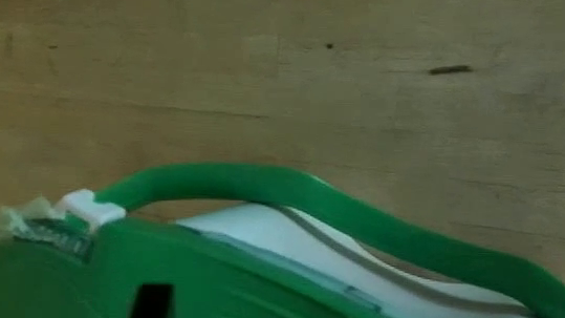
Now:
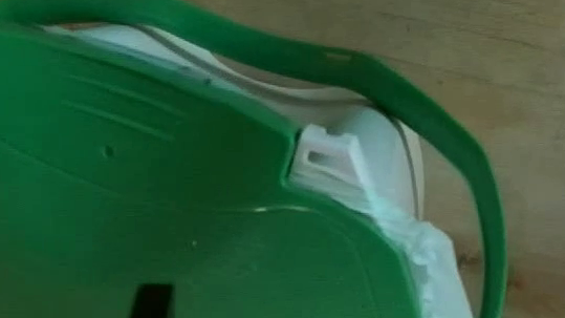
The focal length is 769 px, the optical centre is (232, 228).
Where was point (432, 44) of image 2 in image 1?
[526, 209]
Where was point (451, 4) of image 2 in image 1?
[540, 166]
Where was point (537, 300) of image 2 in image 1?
out of view
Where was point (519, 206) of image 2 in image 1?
out of view
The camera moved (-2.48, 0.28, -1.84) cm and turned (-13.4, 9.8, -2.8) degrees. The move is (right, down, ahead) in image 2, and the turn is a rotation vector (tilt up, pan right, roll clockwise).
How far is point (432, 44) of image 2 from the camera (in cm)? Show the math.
Same point in image 1: (526, 209)
Lens distortion: small
Corrected for the turn = (526, 209) rotated by (13.4, -9.8, 2.8) degrees = (394, 41)
Parallax in x = 394 - 432 = -38 px
Pixels from centre = 394 - 232 = 162 px
Depth = (focal length * move right - pixels from centre * move ahead) / parallax = (769 * (-2.48) - 162 * (-1.84)) / (-38) = (-1907.12 - (-298.08)) / (-38) = -1609.04 / (-38) = 42.3 cm
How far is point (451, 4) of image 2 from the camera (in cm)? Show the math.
Same point in image 1: (540, 166)
Lens distortion: small
Corrected for the turn = (540, 166) rotated by (13.4, -9.8, 2.8) degrees = (412, -2)
Parallax in x = 412 - 451 = -39 px
Pixels from centre = 412 - 232 = 180 px
Depth = (focal length * move right - pixels from centre * move ahead) / parallax = (769 * (-2.48) - 180 * (-1.84)) / (-39) = (-1907.12 - (-331.2)) / (-39) = -1575.92 / (-39) = 40.4 cm
